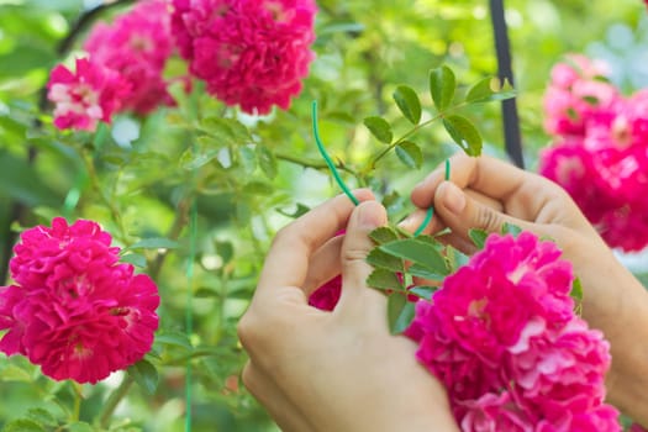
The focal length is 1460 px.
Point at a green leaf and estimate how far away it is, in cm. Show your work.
Location: (417, 253)
Edges: (380, 245), (447, 268)
Apparent size = √((447 − 380)² + (268 − 245)²) = 71 px
Physical size ≈ 3.5 cm
Depth = focal length × physical size / apparent size = 1460 × 3.5 / 71 = 72.0 cm
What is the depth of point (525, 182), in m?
0.94
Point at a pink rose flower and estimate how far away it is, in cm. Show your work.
Location: (85, 94)
Edges: (52, 101), (130, 87)
Apparent size = √((130 − 52)² + (101 − 87)²) = 79 px
Physical size ≈ 5.3 cm
Depth = focal length × physical size / apparent size = 1460 × 5.3 / 79 = 97.9 cm
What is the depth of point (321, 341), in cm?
73.2
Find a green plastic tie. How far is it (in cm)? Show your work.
Location: (342, 182)
Edges: (312, 133), (432, 216)
Apparent size = √((432 − 312)² + (216 − 133)²) = 146 px
Physical size ≈ 8.8 cm
Depth = focal length × physical size / apparent size = 1460 × 8.8 / 146 = 88.0 cm
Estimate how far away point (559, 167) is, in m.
1.13
